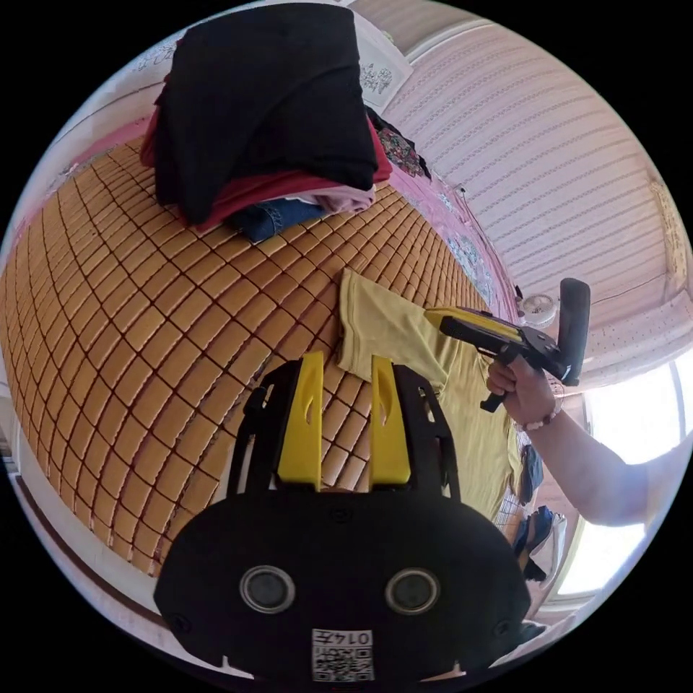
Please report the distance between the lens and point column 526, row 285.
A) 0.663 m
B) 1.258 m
B
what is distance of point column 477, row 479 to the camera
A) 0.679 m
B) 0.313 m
B
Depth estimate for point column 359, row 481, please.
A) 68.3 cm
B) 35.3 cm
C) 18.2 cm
C
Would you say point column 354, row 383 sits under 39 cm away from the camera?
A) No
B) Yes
B
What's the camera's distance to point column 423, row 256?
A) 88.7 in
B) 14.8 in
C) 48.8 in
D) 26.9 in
B
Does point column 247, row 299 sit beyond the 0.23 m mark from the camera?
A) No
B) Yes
A
